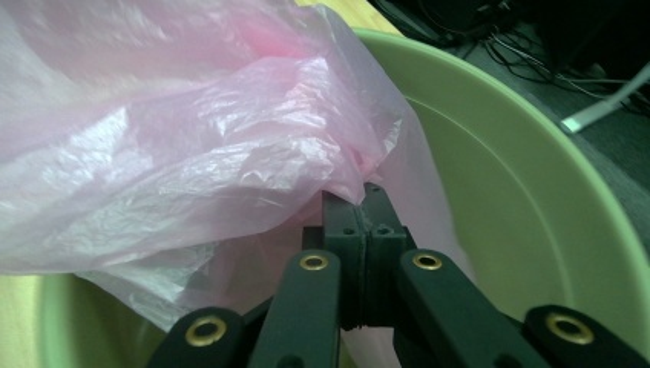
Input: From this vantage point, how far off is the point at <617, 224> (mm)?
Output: approximately 138 mm
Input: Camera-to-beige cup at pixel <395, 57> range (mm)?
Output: no beige cup in this image
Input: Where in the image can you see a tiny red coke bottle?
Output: no tiny red coke bottle in view
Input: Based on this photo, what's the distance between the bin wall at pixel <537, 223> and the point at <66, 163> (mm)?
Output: approximately 197 mm
